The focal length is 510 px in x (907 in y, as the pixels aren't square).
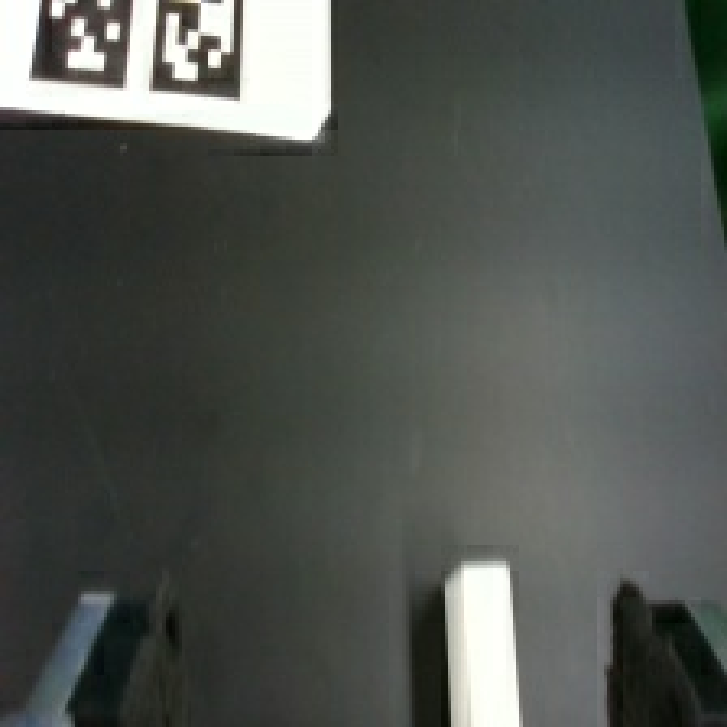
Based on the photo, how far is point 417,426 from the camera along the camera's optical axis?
26.1 centimetres

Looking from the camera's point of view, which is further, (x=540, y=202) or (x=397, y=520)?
(x=540, y=202)

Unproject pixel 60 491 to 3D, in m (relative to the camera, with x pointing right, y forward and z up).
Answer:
(-0.139, 0.231, -0.034)

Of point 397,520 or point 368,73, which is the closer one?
point 397,520

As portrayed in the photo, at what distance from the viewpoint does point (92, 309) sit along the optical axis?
0.25 meters

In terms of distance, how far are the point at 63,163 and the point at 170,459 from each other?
0.11m

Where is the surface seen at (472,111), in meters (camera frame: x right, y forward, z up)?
(0.062, 0.306, 0.083)

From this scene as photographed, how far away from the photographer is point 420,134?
11.73 inches

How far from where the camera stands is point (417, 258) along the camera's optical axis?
28.1 centimetres

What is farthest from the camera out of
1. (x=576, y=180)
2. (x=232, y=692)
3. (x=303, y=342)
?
(x=576, y=180)

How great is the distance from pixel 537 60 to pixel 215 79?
19.4cm

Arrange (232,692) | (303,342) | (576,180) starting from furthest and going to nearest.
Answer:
(576,180) > (303,342) > (232,692)

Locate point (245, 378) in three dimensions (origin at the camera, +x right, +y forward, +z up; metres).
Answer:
(-0.061, 0.254, -0.006)

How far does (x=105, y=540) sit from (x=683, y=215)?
0.33 m

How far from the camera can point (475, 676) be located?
0.688 ft

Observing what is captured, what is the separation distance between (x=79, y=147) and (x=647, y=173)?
0.32 metres

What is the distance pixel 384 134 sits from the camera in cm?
29.5

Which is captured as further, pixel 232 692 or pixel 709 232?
pixel 709 232

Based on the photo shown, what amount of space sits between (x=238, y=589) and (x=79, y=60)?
0.604 feet

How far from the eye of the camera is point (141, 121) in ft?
0.90

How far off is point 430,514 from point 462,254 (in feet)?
0.28

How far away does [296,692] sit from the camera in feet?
0.75

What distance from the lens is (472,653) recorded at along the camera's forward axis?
211mm
